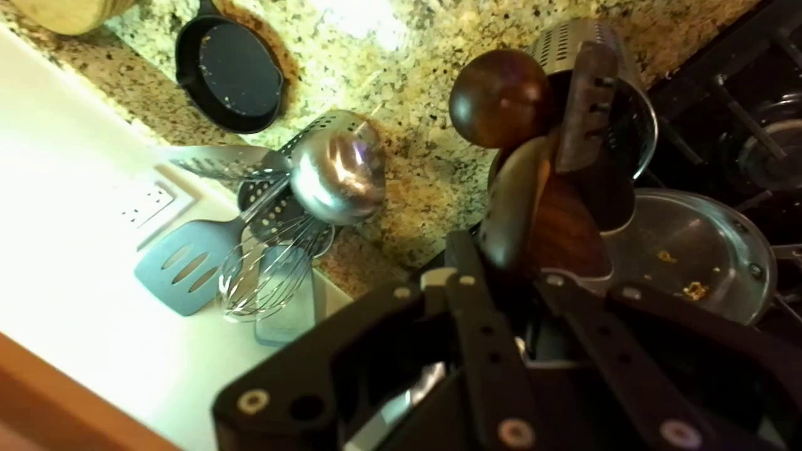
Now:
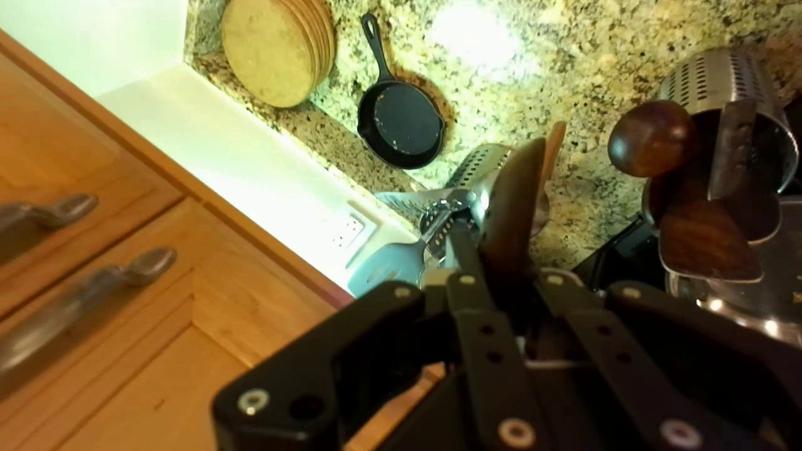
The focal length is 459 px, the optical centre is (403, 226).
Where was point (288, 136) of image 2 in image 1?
[73, 74]
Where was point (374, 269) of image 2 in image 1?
[173, 252]
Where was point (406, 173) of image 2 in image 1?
[242, 138]
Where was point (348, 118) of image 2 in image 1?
[168, 63]
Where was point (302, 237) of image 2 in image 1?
[73, 208]
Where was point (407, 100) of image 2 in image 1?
[240, 46]
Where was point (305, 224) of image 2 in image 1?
[82, 192]
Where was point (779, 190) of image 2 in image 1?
[635, 176]
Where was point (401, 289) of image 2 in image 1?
on the gripper
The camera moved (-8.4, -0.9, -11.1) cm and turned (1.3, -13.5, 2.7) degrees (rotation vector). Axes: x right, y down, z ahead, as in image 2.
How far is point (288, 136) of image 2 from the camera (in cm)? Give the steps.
Same point in image 1: (73, 74)
Lens distortion: small
With the camera's turn undone = (73, 74) rotated by (-1.3, 13.5, -2.7) degrees = (212, 115)
Shift in x = 212 - 288 = -76 px
Pixels from centre = 212 - 403 = -191 px
Depth = (focal length × move right - pixels from centre × move ahead) / shift = (459 × (-8.4) - (-191) × (-11.1)) / (-76) = (-3855.6 - 2120.1) / (-76) = -5975.7 / (-76) = 78.6 cm
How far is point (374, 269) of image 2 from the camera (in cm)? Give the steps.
Same point in image 1: (173, 252)
Lens distortion: small
With the camera's turn undone = (173, 252) rotated by (-1.3, 13.5, -2.7) degrees = (297, 267)
Shift in x = 297 - 374 = -77 px
Pixels from centre = 297 - 403 = -106 px
Depth = (focal length × move right - pixels from centre × move ahead) / shift = (459 × (-8.4) - (-106) × (-11.1)) / (-77) = (-3855.6 - 1176.6) / (-77) = -5032.2 / (-77) = 65.4 cm
